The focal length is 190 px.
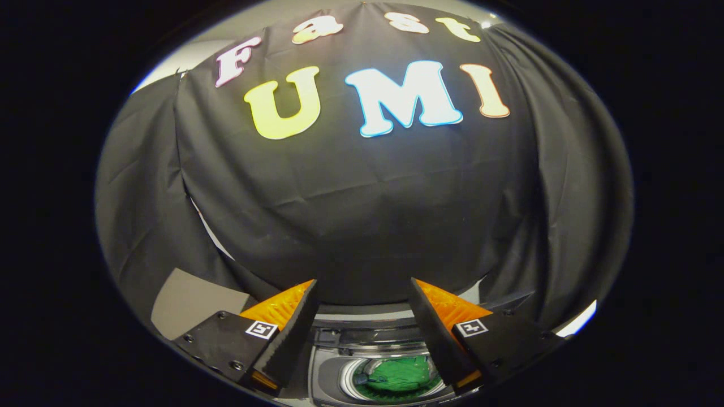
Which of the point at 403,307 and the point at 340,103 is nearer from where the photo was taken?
the point at 340,103

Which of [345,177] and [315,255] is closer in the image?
[345,177]

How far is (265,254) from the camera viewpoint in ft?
2.656

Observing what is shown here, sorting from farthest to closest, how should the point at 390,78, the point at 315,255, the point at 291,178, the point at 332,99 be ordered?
the point at 315,255 > the point at 291,178 > the point at 332,99 > the point at 390,78

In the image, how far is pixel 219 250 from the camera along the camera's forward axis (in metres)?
0.727

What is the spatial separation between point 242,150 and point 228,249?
1.941 feet

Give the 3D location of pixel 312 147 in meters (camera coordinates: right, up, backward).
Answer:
(-0.198, 0.264, -0.614)

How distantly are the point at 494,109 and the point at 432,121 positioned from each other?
0.292 metres

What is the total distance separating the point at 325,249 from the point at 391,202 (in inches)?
14.92

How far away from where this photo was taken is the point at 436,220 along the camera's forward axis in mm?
714

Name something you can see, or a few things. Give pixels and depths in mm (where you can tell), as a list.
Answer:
- grey panel (193, 302)
- grey washing machine (328, 373)
- black cloth wall (362, 215): 718 mm

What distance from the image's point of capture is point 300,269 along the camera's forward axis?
868 mm

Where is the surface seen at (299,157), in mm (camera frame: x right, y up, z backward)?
(-251, 230, -629)

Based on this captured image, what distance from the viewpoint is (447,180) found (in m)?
0.633

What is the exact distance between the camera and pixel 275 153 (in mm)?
618

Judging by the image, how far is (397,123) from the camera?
549 millimetres

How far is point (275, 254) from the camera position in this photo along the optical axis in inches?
32.15

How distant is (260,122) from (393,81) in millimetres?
524
